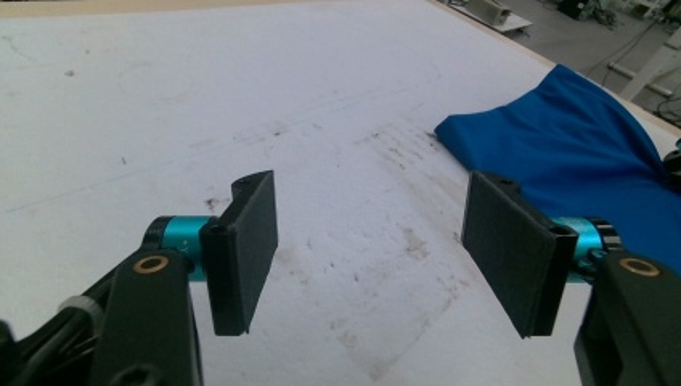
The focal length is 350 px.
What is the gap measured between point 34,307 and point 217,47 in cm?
24.8

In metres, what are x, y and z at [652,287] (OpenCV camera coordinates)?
(0.056, 0.017, 0.062)

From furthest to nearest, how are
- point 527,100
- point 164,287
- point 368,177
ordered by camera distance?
point 527,100
point 368,177
point 164,287

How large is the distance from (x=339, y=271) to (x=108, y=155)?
0.148m

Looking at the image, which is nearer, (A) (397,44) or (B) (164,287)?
(B) (164,287)

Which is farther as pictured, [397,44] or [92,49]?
[397,44]

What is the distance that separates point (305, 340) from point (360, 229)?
0.072 meters

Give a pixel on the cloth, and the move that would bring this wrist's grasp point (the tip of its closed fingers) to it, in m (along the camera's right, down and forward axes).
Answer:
[580, 153], offset (0.209, -0.043, 0.202)

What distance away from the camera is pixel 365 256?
0.627 ft

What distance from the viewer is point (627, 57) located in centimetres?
310.2

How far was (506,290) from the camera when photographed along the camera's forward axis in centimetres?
8.7

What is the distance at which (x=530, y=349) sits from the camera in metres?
0.174

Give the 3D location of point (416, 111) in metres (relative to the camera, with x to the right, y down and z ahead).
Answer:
(0.069, -0.073, 0.314)

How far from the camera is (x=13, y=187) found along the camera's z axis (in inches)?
6.73

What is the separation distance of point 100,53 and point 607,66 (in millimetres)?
3603

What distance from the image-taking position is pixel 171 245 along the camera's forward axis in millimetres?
80

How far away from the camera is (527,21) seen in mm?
2911

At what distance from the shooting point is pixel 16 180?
17.4cm
